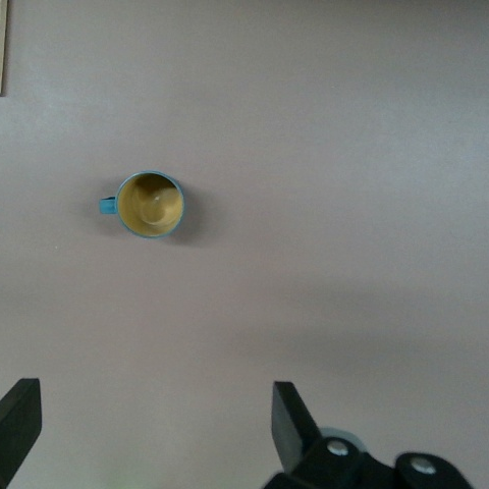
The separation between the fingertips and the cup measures 424 millimetres.
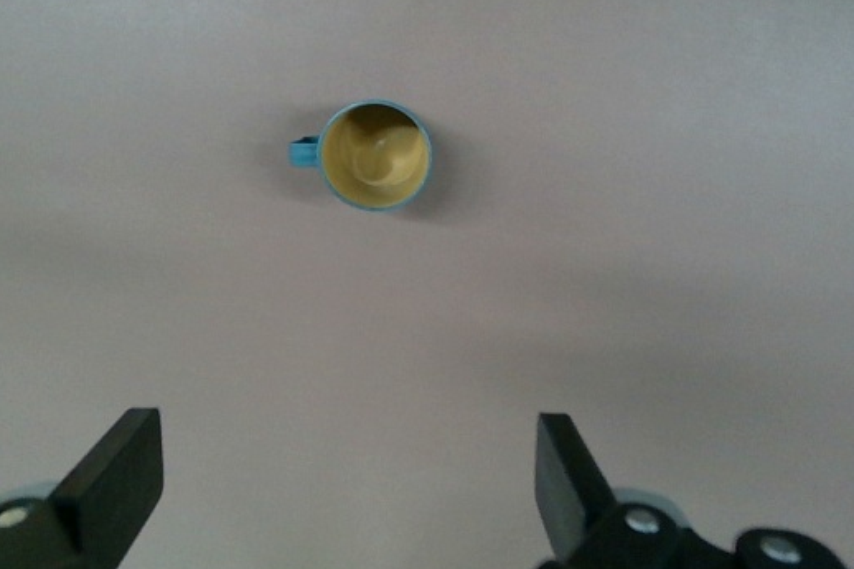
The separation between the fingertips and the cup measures 406 millimetres.
